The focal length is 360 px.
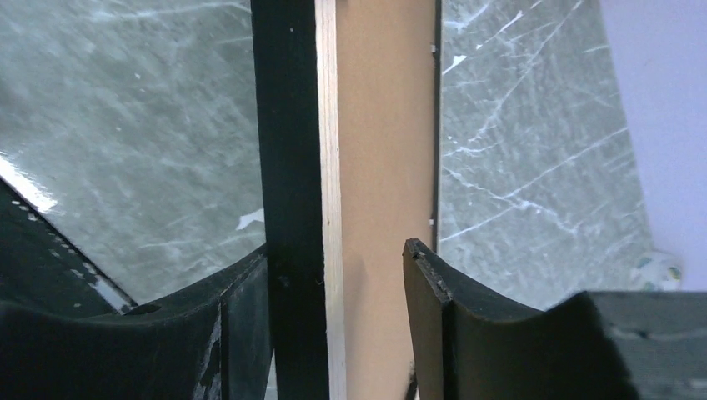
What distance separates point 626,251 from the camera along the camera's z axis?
0.683 m

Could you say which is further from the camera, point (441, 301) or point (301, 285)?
point (301, 285)

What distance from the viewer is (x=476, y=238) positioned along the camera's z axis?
488 millimetres

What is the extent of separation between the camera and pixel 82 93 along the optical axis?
0.271m

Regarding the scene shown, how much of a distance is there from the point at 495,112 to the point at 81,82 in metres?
0.436

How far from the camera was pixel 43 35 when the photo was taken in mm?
256

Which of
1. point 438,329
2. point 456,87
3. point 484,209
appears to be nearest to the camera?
point 438,329

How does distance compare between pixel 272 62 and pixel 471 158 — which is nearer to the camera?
pixel 272 62

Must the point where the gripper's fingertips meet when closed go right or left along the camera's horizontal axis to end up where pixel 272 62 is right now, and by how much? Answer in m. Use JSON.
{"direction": "left", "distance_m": 0.021}

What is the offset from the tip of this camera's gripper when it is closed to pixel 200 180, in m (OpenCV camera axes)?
(-0.135, -0.035, 0.169)

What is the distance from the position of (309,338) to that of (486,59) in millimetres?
432

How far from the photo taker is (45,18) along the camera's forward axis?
0.255 metres

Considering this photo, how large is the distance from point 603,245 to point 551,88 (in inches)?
12.50

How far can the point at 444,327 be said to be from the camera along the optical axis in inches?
2.86

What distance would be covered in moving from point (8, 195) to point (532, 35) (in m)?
0.575

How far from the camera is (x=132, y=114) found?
287 mm

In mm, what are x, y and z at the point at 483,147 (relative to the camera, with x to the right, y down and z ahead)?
(161, -67, 469)

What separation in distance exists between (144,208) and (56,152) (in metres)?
0.072

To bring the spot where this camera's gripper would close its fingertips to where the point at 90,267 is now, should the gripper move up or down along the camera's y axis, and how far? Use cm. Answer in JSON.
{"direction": "down", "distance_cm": 3.8}

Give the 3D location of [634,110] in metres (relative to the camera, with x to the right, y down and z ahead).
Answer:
(0.457, -0.146, 0.595)

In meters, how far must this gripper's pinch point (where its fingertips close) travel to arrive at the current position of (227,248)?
0.225

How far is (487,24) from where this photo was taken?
44.1 cm

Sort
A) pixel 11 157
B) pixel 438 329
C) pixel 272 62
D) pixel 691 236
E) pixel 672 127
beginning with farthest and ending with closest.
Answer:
pixel 691 236 > pixel 672 127 > pixel 11 157 > pixel 272 62 > pixel 438 329

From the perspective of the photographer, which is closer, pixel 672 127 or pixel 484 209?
pixel 484 209

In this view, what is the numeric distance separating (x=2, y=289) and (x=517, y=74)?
1.862ft

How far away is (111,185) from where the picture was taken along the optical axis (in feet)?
0.946

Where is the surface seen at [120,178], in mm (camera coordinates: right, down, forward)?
(-194, -16, 290)
